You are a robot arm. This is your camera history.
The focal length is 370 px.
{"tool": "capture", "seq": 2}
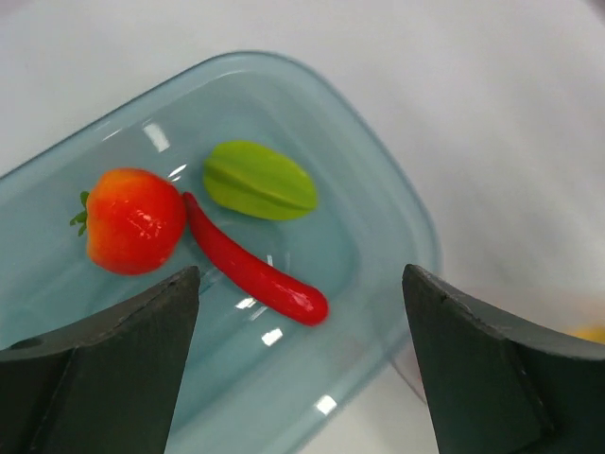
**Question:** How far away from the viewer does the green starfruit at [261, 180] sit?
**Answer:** about 30.6 cm

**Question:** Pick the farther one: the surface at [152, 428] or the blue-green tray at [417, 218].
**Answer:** the blue-green tray at [417, 218]

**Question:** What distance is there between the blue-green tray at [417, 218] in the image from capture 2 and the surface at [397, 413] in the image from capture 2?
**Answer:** about 18.8 cm

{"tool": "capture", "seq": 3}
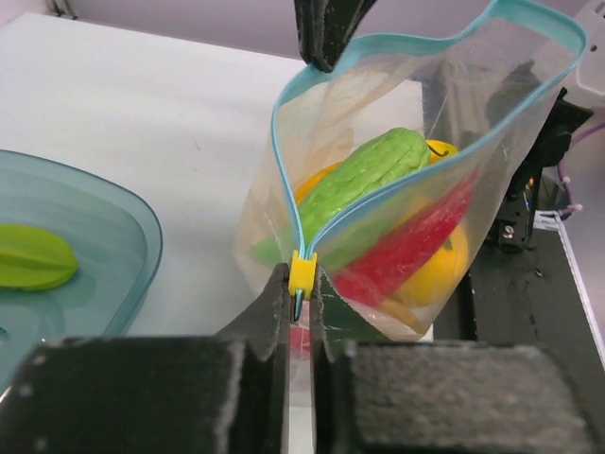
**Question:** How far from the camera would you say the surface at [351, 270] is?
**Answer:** about 19.7 cm

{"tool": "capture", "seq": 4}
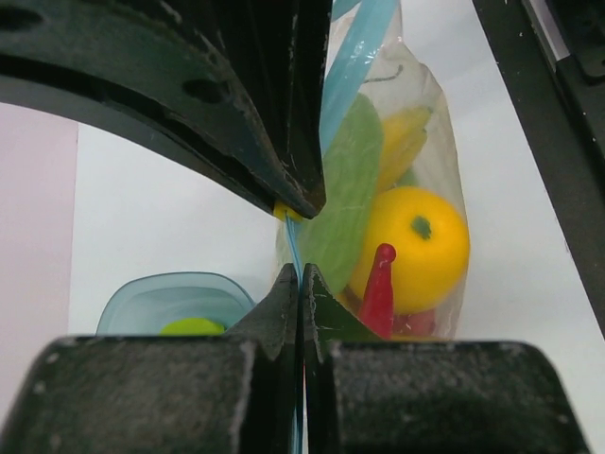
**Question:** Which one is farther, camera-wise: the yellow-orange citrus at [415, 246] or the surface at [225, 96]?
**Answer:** the yellow-orange citrus at [415, 246]

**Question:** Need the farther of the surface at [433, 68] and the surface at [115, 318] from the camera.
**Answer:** the surface at [115, 318]

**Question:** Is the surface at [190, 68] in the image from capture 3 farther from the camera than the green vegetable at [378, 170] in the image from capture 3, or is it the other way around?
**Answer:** the surface at [190, 68] in the image from capture 3

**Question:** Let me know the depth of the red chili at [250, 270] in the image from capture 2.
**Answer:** about 30.0 cm

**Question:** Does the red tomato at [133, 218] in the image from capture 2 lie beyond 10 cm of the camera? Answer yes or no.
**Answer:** yes

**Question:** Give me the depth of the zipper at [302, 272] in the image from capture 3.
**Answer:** about 12.6 cm

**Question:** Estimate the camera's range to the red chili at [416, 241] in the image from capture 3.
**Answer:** about 20.2 cm

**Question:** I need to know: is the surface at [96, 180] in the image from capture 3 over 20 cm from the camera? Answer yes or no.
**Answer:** yes

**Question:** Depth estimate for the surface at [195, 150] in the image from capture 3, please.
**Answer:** about 47.4 cm

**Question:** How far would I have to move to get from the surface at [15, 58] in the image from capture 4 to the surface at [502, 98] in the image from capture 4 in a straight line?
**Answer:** about 36.7 cm

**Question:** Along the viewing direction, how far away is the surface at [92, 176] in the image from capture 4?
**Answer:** about 66.1 cm

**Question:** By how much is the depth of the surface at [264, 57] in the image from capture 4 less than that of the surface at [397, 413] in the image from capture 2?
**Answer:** 24.4 cm

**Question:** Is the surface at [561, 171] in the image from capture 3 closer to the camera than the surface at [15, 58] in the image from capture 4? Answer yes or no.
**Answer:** no

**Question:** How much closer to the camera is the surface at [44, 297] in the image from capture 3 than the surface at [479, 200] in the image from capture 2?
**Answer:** 5.3 cm

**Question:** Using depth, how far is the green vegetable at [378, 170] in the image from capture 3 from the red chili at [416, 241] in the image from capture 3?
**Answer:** about 4.4 cm

